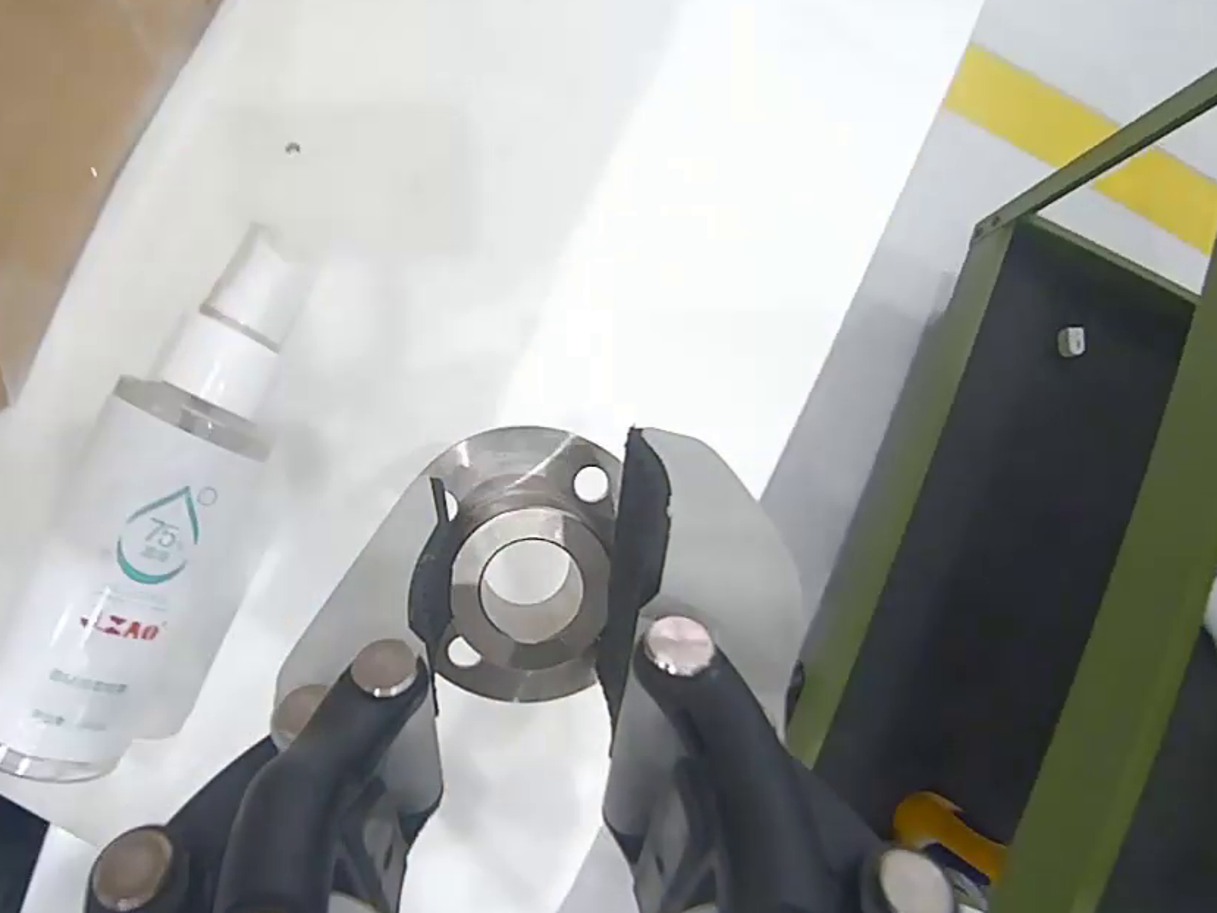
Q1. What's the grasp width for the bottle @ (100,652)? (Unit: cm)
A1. 5 cm

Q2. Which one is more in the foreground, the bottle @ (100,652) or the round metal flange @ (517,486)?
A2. the round metal flange

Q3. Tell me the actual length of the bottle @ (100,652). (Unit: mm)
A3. 147 mm

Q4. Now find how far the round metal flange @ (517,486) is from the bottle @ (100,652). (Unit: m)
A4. 0.12 m

